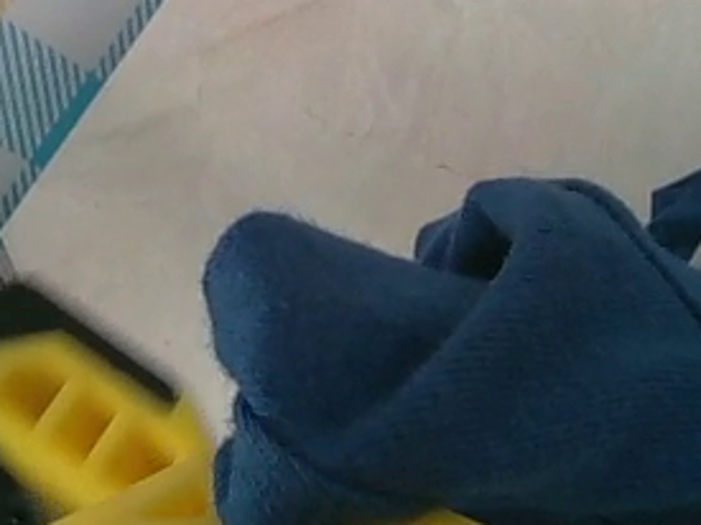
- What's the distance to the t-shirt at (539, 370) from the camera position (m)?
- 0.082 metres
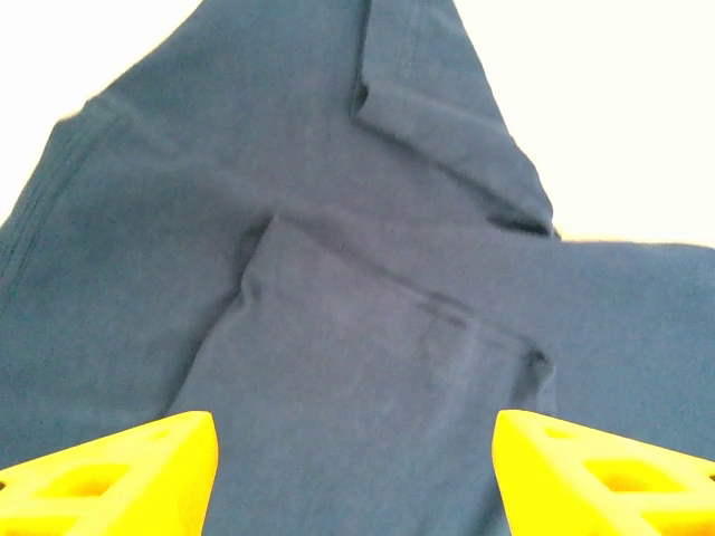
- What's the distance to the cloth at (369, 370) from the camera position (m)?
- 0.193 metres
